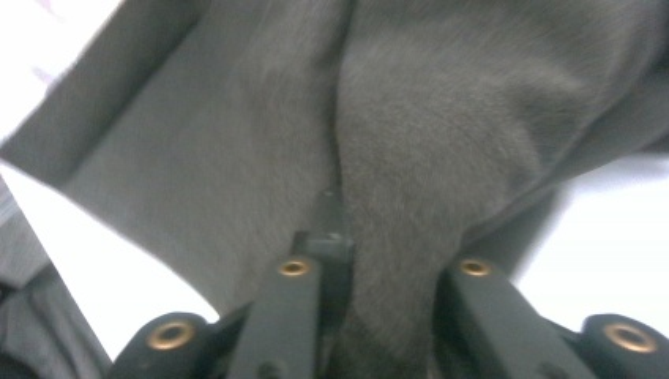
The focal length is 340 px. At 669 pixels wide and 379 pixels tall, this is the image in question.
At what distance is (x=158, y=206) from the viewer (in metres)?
0.18

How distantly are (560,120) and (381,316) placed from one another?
68 millimetres

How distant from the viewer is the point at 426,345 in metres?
0.08

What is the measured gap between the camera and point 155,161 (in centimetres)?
18.8

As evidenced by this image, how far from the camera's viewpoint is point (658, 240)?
0.14 metres

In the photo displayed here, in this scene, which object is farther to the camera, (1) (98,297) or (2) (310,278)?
(1) (98,297)

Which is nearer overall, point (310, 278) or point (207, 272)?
point (310, 278)

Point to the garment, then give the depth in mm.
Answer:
(411, 119), 94 mm

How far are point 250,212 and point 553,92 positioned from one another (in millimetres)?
126

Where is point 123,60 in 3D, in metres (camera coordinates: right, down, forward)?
(-0.116, -0.071, 0.188)

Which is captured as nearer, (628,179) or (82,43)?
(628,179)

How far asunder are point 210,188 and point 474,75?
132 mm

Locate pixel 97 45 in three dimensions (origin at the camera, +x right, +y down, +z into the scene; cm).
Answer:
(-12.6, -7.7, 18.1)

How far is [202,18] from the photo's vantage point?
0.648ft

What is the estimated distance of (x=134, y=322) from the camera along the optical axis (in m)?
0.17

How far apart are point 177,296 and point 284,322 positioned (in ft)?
0.46

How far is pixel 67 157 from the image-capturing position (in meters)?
0.19

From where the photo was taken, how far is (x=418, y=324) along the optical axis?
7.9 cm
